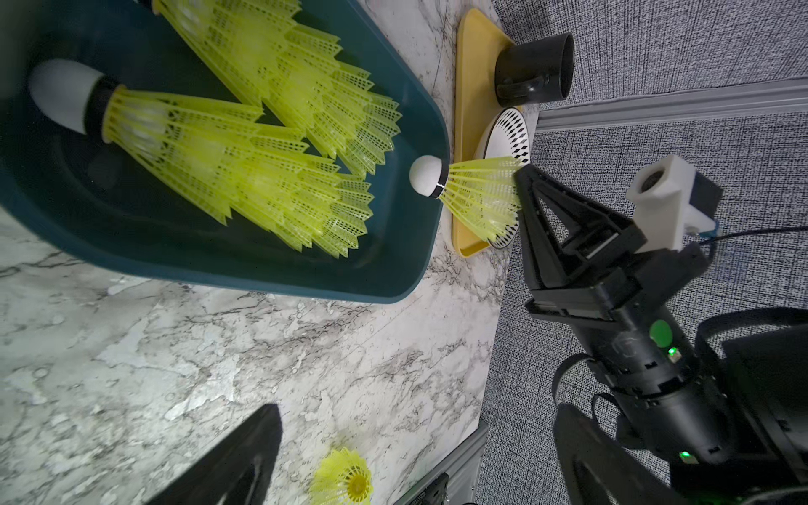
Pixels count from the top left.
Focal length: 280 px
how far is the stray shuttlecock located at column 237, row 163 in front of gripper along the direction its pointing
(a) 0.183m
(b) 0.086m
b
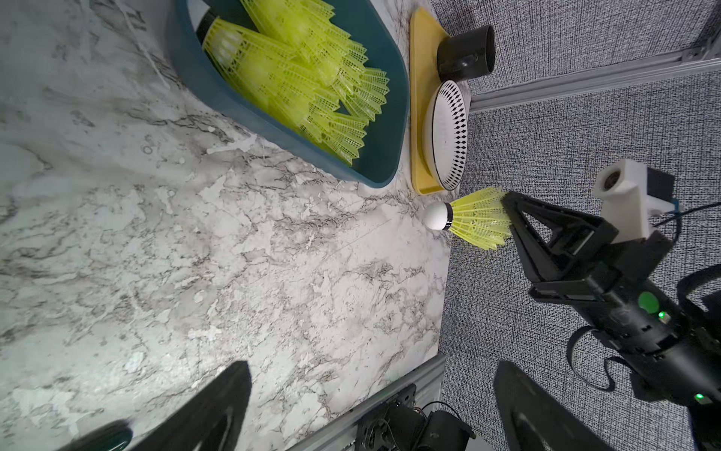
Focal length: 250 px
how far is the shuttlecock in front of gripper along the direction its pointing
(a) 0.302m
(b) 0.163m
b
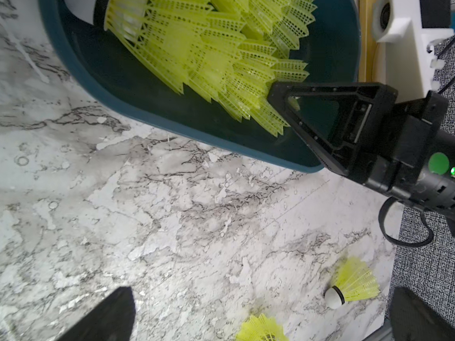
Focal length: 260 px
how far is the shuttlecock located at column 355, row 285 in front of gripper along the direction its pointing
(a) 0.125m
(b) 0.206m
b
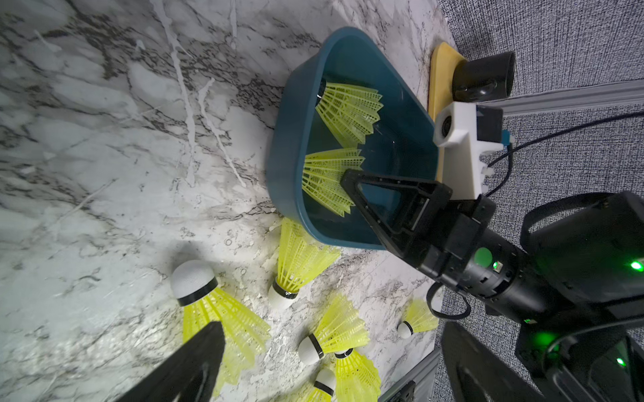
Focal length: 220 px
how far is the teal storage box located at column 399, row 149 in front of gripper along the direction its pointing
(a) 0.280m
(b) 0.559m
a
